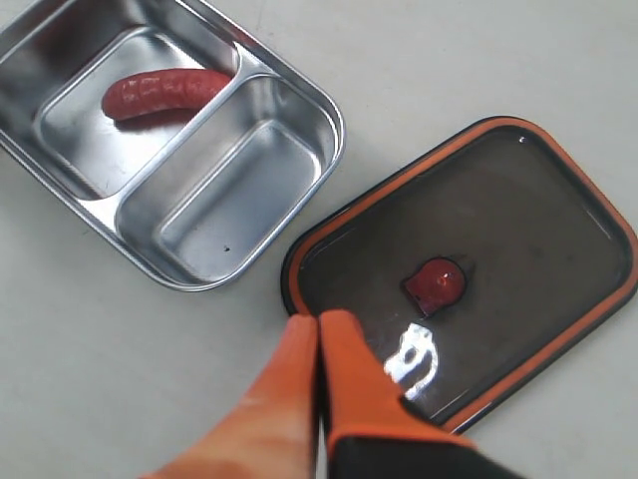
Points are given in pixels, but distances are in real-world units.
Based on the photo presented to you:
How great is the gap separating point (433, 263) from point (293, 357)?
0.260 meters

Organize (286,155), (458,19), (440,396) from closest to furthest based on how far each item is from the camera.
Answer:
(440,396), (286,155), (458,19)

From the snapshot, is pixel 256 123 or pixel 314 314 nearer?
pixel 314 314

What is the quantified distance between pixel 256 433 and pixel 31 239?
13.30 inches

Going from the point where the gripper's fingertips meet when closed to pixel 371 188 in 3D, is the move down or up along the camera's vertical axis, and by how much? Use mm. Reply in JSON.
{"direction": "up", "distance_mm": 56}

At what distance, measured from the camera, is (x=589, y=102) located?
38.2cm

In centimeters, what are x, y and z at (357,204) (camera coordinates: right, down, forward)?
(2.9, -1.0, 35.4)

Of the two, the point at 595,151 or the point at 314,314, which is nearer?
the point at 314,314

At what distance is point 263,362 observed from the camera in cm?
32.4

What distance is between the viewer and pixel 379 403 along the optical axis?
7.7cm

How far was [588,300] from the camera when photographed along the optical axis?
13.17 inches

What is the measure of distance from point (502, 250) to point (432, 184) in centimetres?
6.8

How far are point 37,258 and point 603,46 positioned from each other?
18.01 inches

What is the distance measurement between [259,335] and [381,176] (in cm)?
14.3

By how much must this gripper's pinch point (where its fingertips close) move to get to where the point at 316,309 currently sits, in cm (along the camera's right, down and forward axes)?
(-0.2, 2.9, 21.3)

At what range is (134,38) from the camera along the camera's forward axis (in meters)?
0.392

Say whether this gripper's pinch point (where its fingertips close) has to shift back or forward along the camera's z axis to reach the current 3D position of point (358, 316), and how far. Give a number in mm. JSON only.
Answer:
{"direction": "forward", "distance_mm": 212}

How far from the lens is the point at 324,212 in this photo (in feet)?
1.164

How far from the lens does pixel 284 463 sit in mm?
62

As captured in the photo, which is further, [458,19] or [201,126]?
[458,19]

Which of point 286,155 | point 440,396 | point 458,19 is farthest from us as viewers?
point 458,19

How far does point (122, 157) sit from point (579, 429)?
360mm

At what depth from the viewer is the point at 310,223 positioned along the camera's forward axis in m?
0.353

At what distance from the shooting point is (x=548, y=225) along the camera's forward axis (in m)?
0.351

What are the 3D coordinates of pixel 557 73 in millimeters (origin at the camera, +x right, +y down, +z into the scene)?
(188, -113, 389)

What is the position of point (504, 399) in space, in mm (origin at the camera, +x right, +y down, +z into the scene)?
(118, 115, 313)

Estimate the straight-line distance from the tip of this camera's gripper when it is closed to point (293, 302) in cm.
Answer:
21.4
